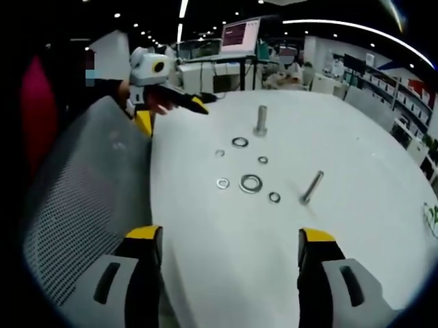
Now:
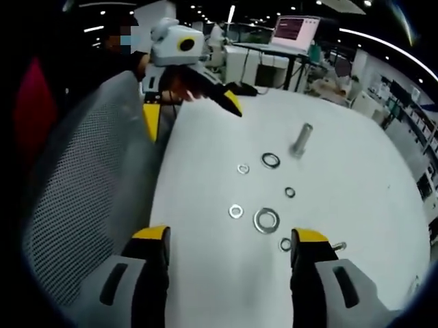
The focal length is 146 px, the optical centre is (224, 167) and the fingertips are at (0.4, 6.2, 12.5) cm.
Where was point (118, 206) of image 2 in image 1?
[119, 204]
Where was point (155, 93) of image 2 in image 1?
[142, 105]
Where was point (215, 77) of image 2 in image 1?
[181, 90]
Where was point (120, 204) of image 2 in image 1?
[120, 203]
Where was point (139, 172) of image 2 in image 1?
[133, 176]
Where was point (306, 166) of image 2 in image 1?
[271, 139]
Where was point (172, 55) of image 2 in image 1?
[149, 76]
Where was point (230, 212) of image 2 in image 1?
[218, 185]
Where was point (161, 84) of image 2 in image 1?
[144, 98]
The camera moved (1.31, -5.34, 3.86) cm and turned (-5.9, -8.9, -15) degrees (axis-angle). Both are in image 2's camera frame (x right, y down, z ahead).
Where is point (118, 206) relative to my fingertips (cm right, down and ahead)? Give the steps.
Match in image 1: (119, 204)
Lens distortion: too large to triangulate
Estimated depth: about 15.4 cm
Right of the camera: about -14.3 cm
Down from the camera: about 5.3 cm
Offset = (right, down, depth) - fingertips = (-14.3, 5.3, 15.4) - (0.4, 6.2, 12.5) = (-14.7, -0.9, 2.9) cm
Between the fingers? no
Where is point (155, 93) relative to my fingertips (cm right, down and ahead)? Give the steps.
Match in image 1: (142, 105)
Lens distortion: too large to triangulate
Estimated depth: about 15.7 cm
Right of the camera: about -8.9 cm
Down from the camera: about -9.6 cm
Offset = (right, down, depth) - fingertips = (-8.9, -9.6, 15.7) - (0.4, 6.2, 12.5) = (-9.3, -15.8, 3.2) cm
Between the fingers? no
